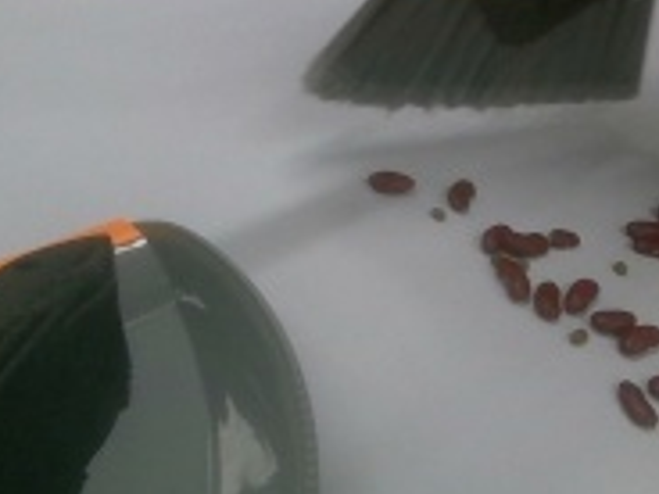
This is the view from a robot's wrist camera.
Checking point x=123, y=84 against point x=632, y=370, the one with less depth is point x=632, y=370.
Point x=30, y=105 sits 291 mm from the camera.
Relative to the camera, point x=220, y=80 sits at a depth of 317 mm.
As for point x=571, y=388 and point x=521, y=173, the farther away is point x=521, y=173.
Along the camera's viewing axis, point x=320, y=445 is 199 mm out.
